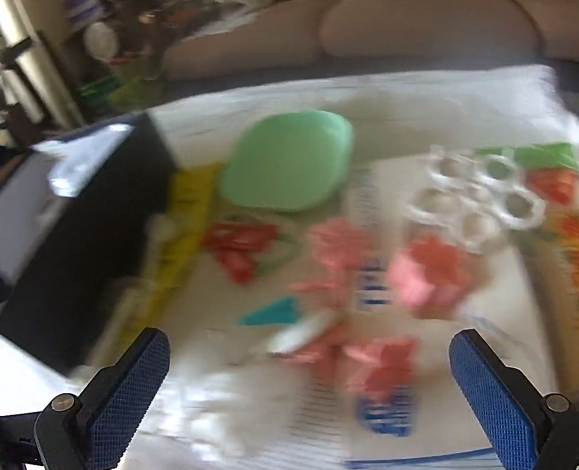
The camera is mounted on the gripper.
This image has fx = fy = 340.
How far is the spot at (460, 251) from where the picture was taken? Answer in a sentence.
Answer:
I'd estimate 22.0 centimeters.
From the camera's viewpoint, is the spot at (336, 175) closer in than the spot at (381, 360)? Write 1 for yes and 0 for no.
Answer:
0
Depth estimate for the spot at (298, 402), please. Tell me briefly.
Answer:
Looks like 19.8 centimeters.
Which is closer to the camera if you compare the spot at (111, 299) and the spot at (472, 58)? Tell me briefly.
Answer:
Going with the spot at (111, 299).
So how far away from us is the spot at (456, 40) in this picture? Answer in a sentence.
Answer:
Its depth is about 73.1 centimeters.
